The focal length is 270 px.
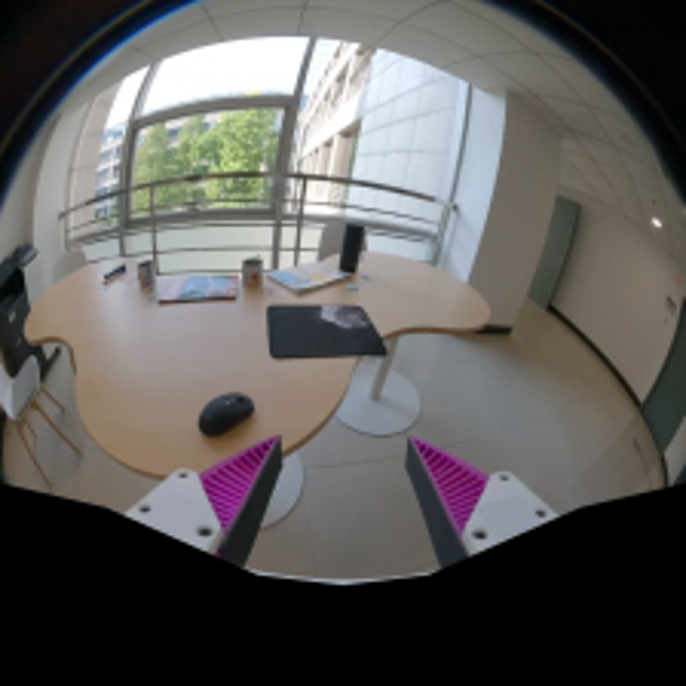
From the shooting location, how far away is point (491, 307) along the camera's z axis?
236.1cm

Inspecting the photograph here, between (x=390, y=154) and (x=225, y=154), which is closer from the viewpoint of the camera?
(x=225, y=154)

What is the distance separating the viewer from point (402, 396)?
160.3 centimetres

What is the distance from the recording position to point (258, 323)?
0.71 meters

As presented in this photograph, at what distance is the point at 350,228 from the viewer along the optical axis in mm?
1021

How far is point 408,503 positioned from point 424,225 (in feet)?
7.72

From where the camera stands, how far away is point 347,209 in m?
2.12

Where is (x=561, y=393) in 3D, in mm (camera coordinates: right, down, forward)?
(2053, 483, 1836)

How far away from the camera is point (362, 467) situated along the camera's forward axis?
1.19m

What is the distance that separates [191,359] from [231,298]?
0.31m

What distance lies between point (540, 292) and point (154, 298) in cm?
513.5

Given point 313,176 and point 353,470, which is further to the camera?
point 313,176

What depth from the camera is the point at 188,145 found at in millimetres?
1415

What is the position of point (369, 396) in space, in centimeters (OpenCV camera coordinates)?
(15.2, 32.4, 157.0)

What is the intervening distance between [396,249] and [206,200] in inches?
70.94

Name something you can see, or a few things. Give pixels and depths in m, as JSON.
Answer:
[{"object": "dark mat", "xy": [320, 329], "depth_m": 0.724}, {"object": "black mouse", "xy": [228, 411], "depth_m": 0.416}, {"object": "wooden bench", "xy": [154, 362], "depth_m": 0.510}]

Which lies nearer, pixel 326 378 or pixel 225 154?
pixel 326 378

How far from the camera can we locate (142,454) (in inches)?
12.85
